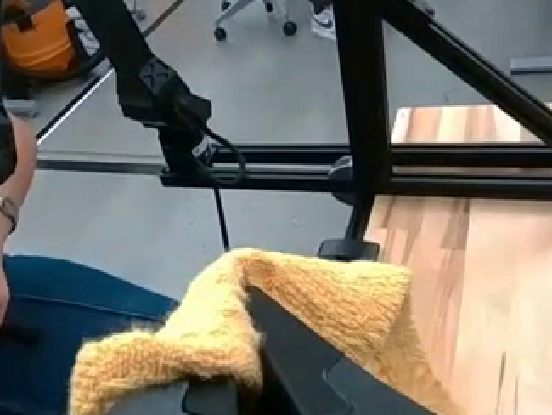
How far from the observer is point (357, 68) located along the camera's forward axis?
0.56 m

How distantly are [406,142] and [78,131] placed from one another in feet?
7.28

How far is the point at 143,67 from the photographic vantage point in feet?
2.10

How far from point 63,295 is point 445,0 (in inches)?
111.25

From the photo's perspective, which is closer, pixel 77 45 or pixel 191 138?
pixel 191 138

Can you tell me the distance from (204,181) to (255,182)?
0.236 ft

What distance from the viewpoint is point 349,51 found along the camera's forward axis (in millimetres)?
548

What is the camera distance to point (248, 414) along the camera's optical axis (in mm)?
77

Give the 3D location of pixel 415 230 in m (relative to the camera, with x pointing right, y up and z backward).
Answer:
(0.141, -0.025, -0.603)

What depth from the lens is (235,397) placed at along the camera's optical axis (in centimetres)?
6.4

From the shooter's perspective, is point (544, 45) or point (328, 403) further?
point (544, 45)

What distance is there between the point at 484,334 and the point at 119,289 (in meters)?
0.42

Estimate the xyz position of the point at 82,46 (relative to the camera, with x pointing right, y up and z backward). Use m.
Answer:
(-1.152, 0.956, -3.143)

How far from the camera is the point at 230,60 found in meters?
2.84

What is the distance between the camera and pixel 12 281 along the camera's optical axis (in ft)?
2.18

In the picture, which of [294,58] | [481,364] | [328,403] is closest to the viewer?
[328,403]

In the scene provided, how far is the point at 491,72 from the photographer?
53.2cm
